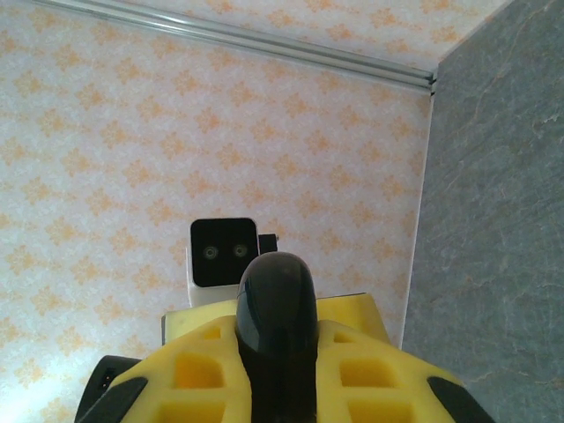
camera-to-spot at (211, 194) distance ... 0.739 metres
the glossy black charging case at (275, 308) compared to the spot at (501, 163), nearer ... the glossy black charging case at (275, 308)
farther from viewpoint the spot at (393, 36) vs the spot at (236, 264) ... the spot at (393, 36)
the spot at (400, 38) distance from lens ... 0.686 metres
